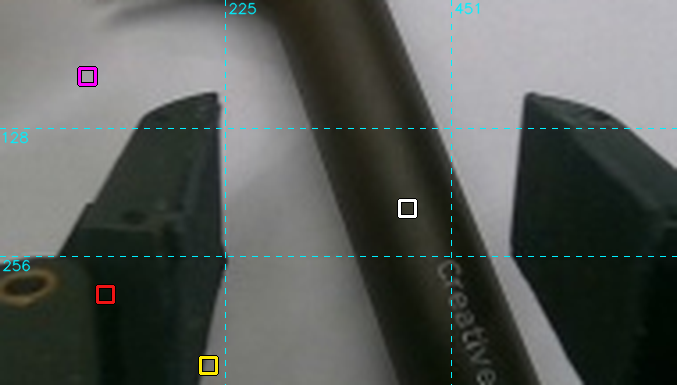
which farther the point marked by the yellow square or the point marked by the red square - the point marked by the yellow square
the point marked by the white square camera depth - 11.6 centimeters
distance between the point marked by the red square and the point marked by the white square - 5.3 centimeters
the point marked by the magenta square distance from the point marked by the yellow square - 5.3 centimeters
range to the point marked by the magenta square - 13.1 centimeters
